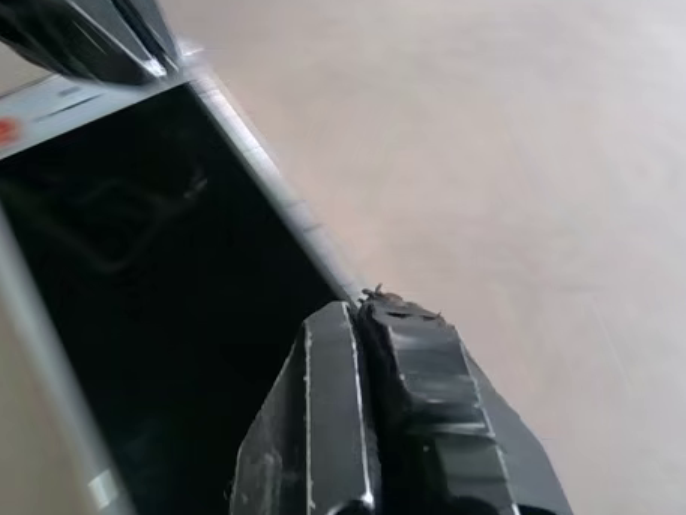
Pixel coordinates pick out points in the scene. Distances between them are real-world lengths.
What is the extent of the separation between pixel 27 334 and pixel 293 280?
2.12 inches

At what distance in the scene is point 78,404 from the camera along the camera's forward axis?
10.4 cm

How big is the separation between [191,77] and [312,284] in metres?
0.067

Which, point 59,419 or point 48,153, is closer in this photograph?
point 59,419

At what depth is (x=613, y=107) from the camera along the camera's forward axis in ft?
0.530

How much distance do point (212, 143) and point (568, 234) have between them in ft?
0.275

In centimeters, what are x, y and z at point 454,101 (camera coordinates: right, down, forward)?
(2.8, -4.0, 15.7)

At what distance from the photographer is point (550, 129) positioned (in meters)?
0.155

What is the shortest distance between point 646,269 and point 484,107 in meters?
0.056

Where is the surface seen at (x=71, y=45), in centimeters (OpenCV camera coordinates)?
(-5.2, -4.1, 11.1)

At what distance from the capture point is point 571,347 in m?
0.124

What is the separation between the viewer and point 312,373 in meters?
0.069

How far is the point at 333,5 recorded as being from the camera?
0.172m

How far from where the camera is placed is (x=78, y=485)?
9.9 centimetres

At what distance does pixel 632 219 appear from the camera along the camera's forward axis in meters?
0.143

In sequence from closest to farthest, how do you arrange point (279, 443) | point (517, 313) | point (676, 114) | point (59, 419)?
point (279, 443), point (59, 419), point (517, 313), point (676, 114)

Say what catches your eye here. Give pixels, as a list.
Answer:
- white smartphone [146, 302]

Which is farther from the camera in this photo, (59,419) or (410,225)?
(410,225)
